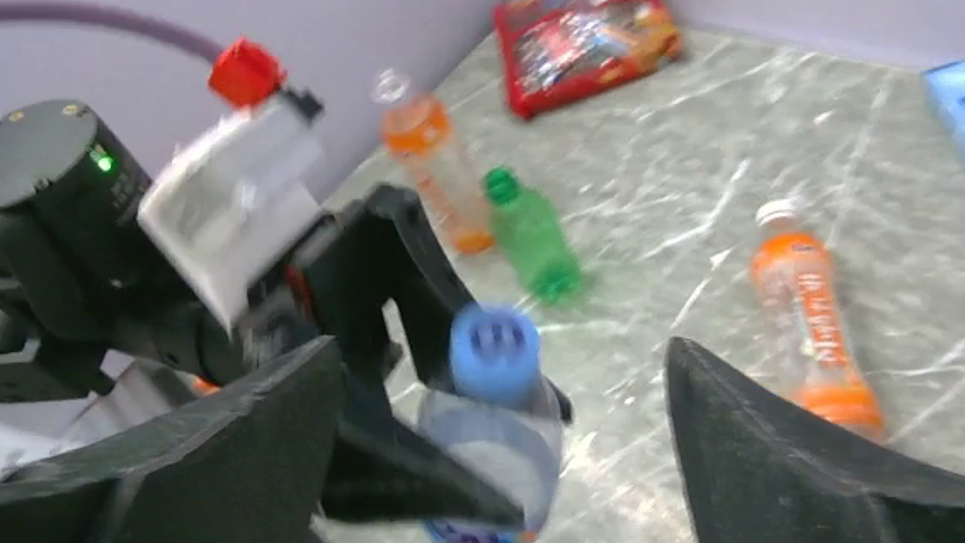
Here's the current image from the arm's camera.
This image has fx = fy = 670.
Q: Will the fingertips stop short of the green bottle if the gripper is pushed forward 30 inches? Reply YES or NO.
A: NO.
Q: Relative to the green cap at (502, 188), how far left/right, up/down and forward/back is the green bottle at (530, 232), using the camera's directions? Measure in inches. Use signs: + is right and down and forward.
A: [0.9, 1.4, 1.0]
